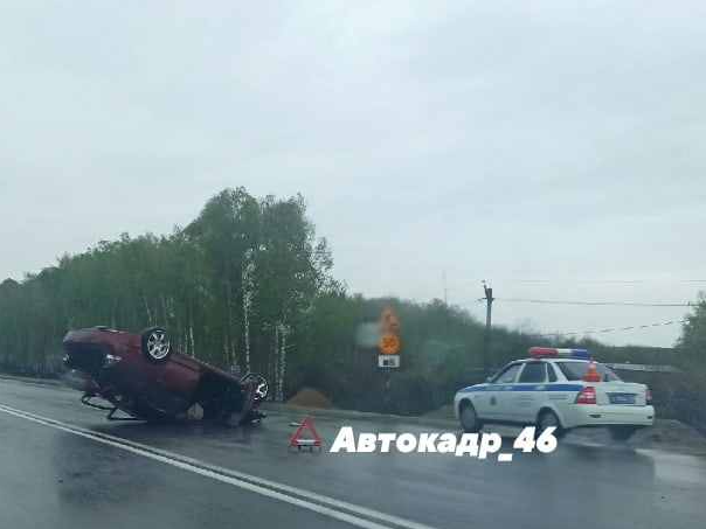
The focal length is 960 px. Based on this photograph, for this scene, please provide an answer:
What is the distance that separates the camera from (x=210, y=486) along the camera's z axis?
11.3 m

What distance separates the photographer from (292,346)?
173 feet

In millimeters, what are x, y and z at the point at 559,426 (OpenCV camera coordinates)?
(3598, 2836, 16633)

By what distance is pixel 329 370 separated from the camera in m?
53.1

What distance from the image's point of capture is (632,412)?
16461 mm

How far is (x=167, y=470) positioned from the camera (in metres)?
12.9

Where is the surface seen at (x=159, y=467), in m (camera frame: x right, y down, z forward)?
(-2.65, 2.79, 13.13)

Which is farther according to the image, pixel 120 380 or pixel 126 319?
pixel 126 319

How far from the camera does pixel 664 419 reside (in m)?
23.0

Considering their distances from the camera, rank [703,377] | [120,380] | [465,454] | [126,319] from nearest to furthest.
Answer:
[465,454]
[120,380]
[703,377]
[126,319]

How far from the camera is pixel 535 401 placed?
17.1 metres

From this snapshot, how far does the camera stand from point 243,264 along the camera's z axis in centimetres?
5244

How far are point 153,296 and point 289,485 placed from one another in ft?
182

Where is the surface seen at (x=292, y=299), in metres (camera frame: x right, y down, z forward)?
(-3.26, 1.90, 51.82)

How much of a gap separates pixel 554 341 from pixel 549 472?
105ft

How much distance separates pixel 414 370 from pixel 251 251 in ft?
41.6

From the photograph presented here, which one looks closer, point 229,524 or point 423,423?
point 229,524

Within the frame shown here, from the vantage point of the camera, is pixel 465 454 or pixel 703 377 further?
pixel 703 377

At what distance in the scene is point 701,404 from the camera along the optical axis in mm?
29473

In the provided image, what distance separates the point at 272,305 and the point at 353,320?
5913 millimetres

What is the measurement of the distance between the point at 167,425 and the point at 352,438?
5376 millimetres

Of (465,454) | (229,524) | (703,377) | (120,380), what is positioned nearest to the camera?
(229,524)

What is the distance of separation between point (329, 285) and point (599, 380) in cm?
3871
